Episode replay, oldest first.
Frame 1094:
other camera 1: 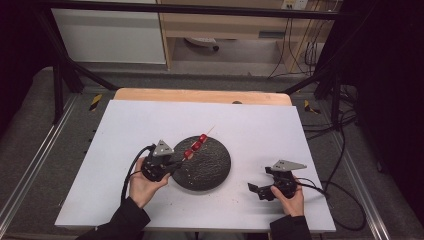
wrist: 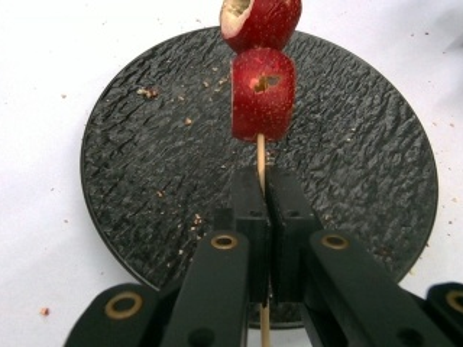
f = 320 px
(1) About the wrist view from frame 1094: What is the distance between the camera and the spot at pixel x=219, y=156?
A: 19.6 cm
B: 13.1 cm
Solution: A
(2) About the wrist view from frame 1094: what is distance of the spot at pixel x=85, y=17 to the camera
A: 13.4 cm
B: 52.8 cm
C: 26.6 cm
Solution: C
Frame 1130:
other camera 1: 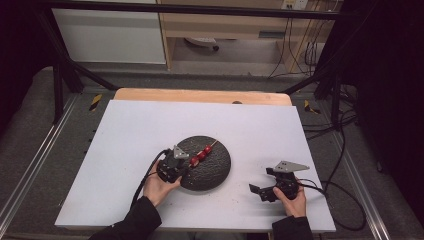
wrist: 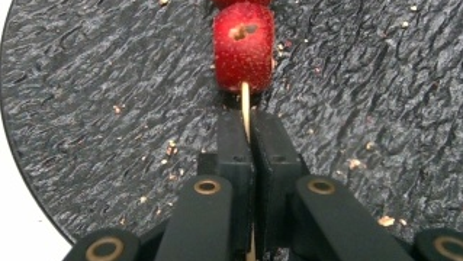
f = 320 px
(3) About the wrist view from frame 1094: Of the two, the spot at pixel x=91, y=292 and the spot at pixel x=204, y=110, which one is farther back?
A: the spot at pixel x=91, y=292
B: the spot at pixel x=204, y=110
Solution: B
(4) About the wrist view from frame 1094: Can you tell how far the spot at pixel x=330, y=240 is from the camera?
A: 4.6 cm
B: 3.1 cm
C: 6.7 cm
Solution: C
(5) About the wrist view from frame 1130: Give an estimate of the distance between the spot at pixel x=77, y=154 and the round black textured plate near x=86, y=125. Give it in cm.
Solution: 1.1 cm
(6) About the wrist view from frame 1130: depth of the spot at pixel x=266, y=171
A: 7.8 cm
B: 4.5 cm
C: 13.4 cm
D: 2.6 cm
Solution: A
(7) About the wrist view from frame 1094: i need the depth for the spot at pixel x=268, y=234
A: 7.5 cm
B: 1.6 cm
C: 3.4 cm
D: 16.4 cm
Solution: A
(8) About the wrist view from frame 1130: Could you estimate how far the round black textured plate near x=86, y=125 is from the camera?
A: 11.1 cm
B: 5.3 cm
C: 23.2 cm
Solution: A
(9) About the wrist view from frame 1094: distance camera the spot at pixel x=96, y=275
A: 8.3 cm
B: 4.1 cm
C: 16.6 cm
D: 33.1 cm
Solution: C
